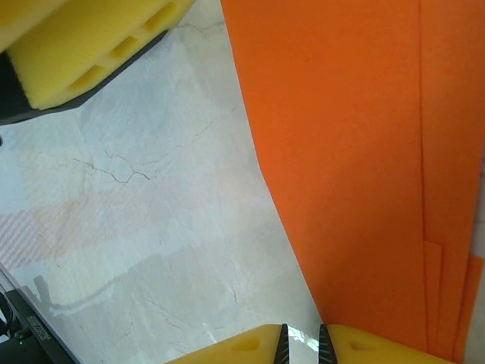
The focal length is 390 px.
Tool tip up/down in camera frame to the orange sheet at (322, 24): up
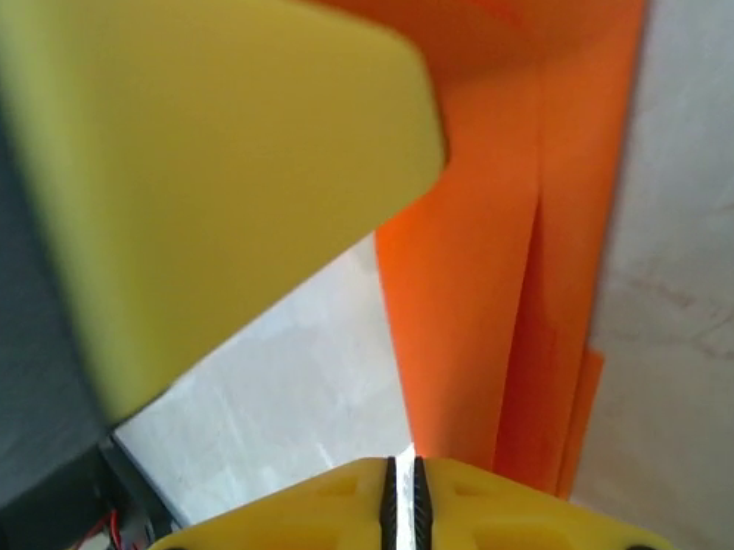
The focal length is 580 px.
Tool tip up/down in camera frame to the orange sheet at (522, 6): up
